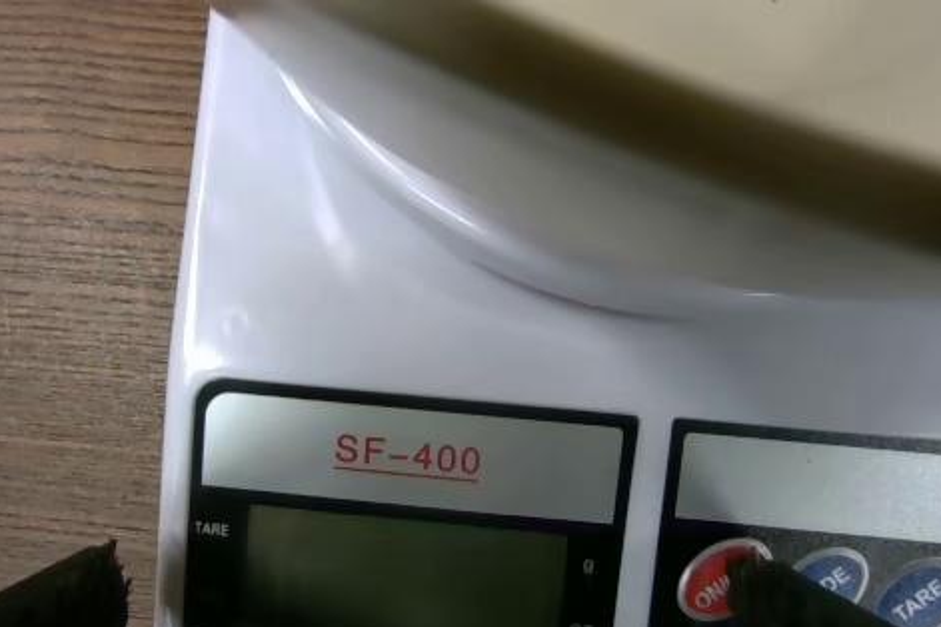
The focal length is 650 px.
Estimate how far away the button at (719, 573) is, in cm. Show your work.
Real size ~ 1.5 cm
Edges: (691, 618), (742, 537)
Size in pixels = sqrt((742 - 691)**2 + (618 - 537)**2) = 96 px
Depth = focal length * real size / size in pixels = 650 * 1.5 / 96 = 10.2 cm
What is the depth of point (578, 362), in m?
0.10
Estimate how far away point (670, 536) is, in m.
0.10
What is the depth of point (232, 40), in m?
0.11
